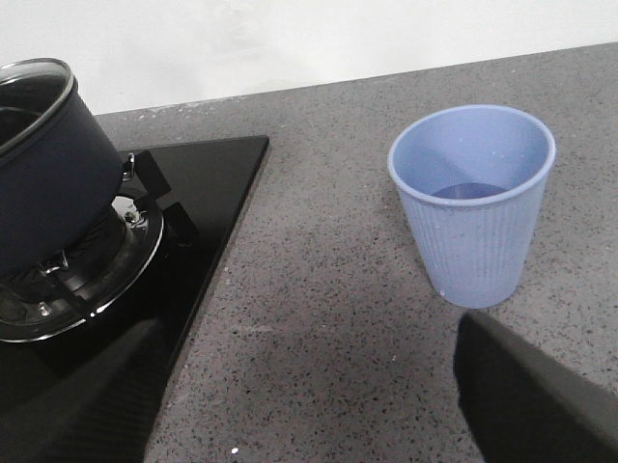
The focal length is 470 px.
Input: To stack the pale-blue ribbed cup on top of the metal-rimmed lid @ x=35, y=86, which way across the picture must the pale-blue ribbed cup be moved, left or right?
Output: Left.
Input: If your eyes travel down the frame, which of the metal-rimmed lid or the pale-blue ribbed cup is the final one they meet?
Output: The pale-blue ribbed cup.
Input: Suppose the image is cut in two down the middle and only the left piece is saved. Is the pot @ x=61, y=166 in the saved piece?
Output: Yes.
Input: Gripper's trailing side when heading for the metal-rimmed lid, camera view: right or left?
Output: Right.
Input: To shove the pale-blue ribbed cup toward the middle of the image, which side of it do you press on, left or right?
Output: Right.
